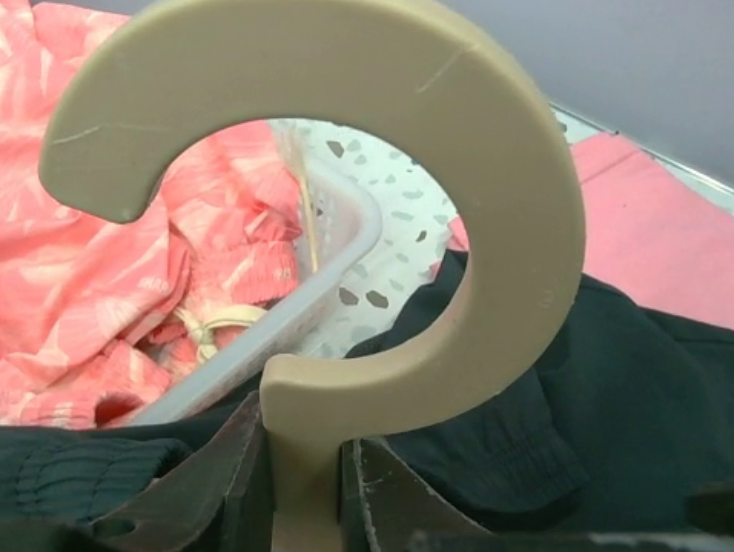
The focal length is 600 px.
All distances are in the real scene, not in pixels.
Straight-line distance, the spot at (105,309) to the spot at (697,91): 53.5 centimetres.
Straight-line distance, the spot at (482,431) to the spot at (373,168): 28.5 centimetres.
Straight-line distance, the spot at (375,414) to the spot at (616,402): 30.4 centimetres.
Measured from the camera, the farther of the spot at (697,91) and the spot at (105,309) is the spot at (697,91).
From where the picture was taken, the spot at (616,402) is about 36.5 centimetres away.
The distance from the camera to the spot at (373,168) exceeds that to the spot at (576,408) by 20.1 centimetres.
